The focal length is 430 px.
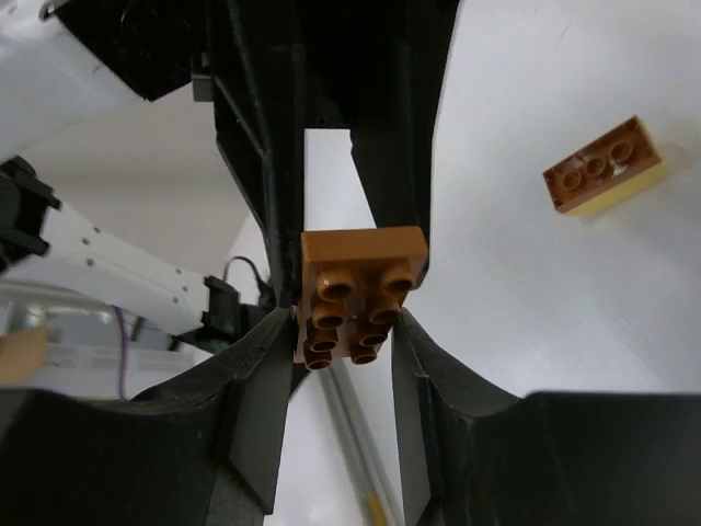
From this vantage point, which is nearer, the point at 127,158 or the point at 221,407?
the point at 221,407

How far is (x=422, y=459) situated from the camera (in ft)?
0.219

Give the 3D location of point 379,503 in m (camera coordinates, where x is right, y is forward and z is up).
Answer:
(0.018, 0.399, -0.228)

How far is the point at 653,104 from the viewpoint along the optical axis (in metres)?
0.276

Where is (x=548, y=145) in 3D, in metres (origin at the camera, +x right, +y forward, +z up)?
(0.147, 0.333, 0.089)

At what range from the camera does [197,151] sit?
2.337 ft

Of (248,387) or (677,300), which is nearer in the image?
(248,387)

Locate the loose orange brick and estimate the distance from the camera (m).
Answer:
[602,168], 0.264 m

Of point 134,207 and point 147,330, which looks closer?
point 134,207

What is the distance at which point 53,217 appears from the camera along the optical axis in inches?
14.44

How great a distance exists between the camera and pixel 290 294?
0.398ft

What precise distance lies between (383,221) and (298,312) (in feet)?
0.122

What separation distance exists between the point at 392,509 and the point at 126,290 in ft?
1.081

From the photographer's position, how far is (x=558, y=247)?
1.014ft

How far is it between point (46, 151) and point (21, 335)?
13.11 inches

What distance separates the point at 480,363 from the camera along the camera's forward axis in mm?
341

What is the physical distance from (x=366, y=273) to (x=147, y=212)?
0.752 m

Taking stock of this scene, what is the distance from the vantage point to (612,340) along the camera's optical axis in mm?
266
